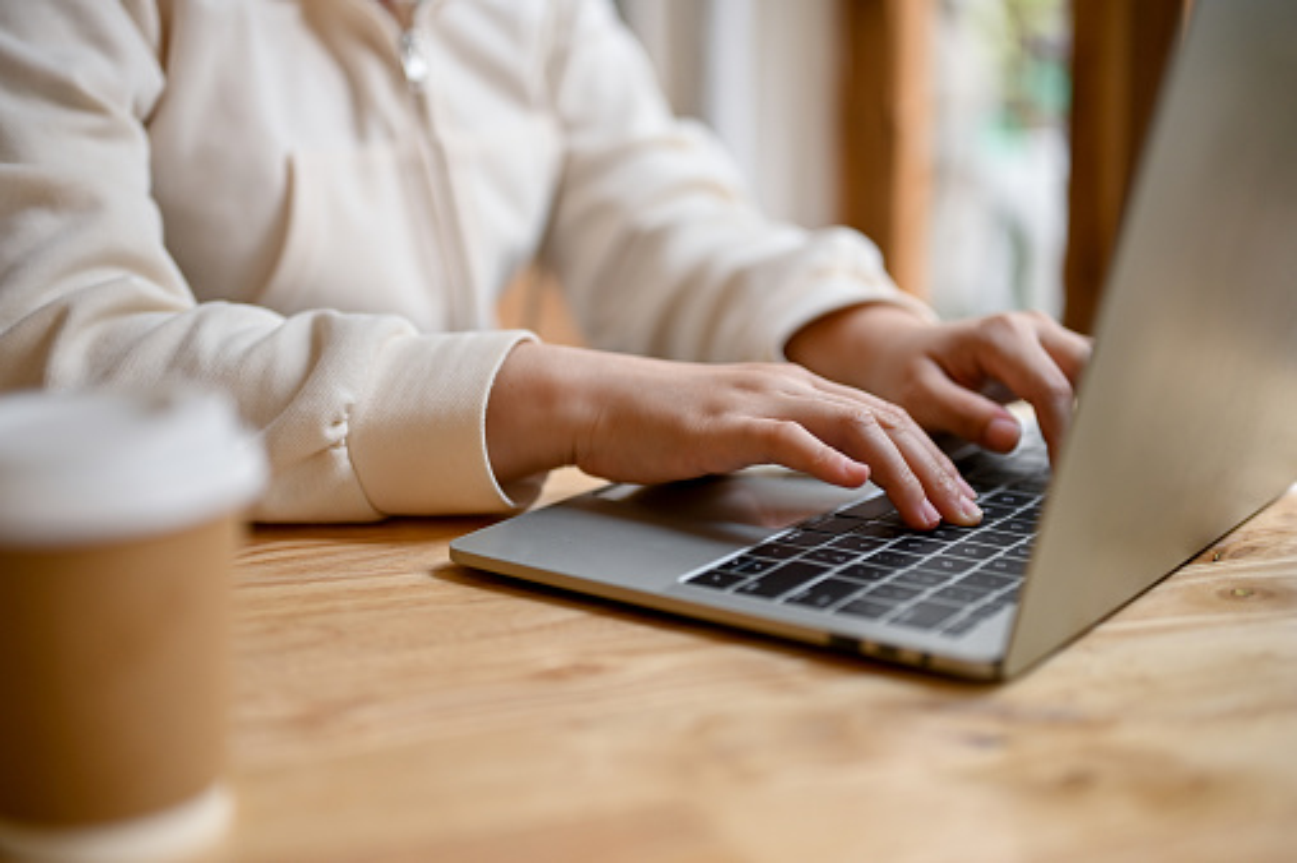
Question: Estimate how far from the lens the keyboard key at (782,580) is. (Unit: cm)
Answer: Maybe 66.5 centimeters.

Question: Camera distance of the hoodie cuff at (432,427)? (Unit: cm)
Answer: Estimated at 77.1 centimeters.

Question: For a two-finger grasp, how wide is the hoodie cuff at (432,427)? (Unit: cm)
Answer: My estimate is 8.4 centimeters.

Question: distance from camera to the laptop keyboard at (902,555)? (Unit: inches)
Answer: Maybe 27.2 inches.

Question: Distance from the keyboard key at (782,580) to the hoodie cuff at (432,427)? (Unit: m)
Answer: I get 0.183 meters.

